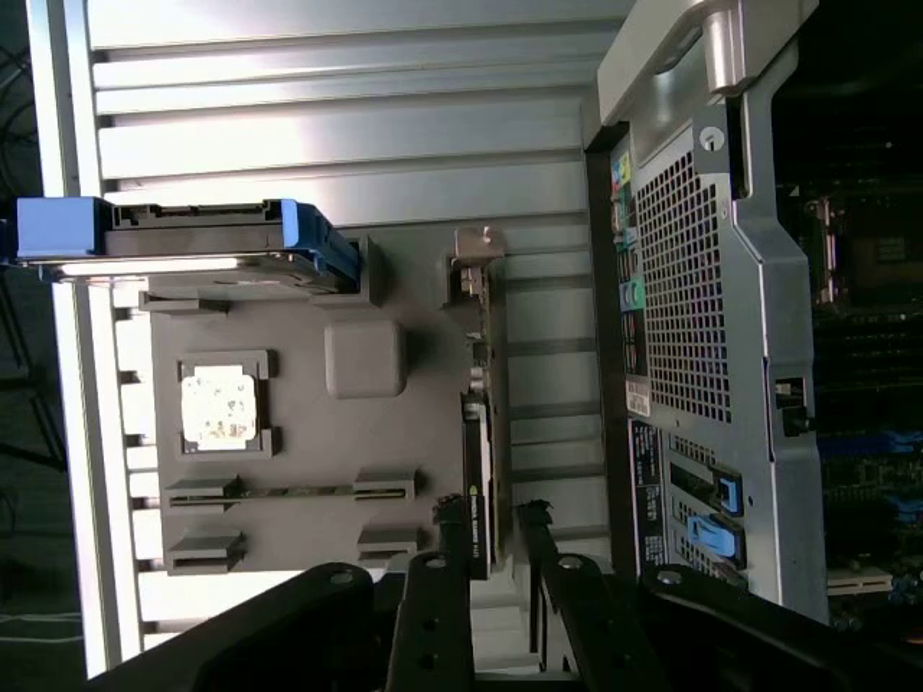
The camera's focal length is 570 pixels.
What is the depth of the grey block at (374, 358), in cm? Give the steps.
Real span ≈ 2.9 cm
Edge pixels: (326, 361), (404, 357)
Span in pixels = sqrt((404 - 326)^2 + (361 - 357)^2) = 78 px
Depth = focal length * real span / span in pixels = 570 * 2.9 / 78 = 21.2 cm
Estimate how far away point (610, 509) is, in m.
0.343
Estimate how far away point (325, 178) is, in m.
0.353
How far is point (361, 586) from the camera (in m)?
0.097
